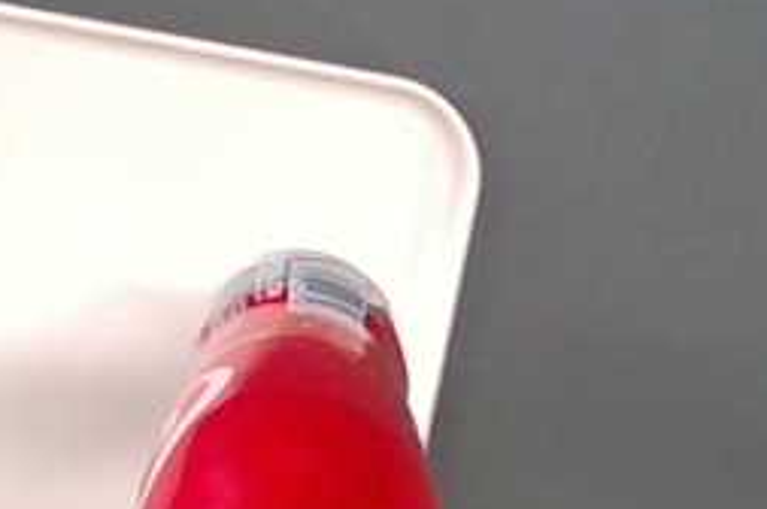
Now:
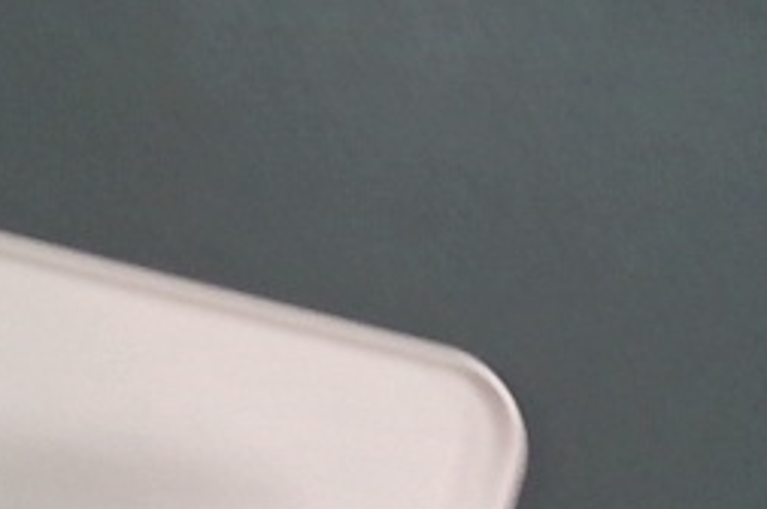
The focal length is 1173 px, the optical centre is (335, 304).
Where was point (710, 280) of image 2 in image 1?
out of view
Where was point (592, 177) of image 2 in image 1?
out of view
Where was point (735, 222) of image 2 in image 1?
out of view
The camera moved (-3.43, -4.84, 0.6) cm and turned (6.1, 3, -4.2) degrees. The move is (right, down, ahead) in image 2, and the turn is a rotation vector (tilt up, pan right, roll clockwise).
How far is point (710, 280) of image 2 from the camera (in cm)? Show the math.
In image 1: out of view, so can't triangulate
Estimated depth: about 41.0 cm
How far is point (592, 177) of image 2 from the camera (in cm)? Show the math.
In image 1: out of view, so can't triangulate
Estimated depth: about 40.0 cm
